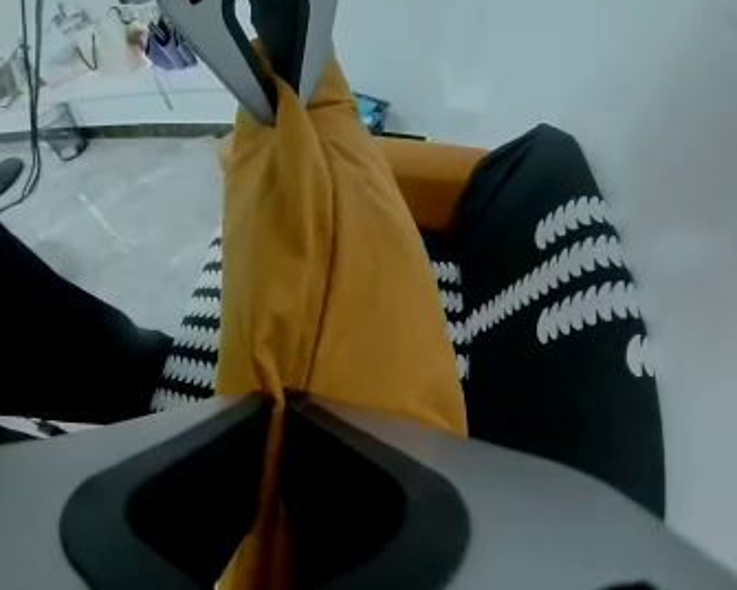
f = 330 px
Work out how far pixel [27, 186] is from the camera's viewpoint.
1.097 m
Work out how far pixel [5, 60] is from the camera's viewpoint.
0.766 m
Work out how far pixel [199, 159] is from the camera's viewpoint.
1.235 m
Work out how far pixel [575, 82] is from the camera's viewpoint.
0.553 m
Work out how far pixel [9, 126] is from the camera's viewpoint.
1.115 m
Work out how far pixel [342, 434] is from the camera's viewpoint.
0.088 m
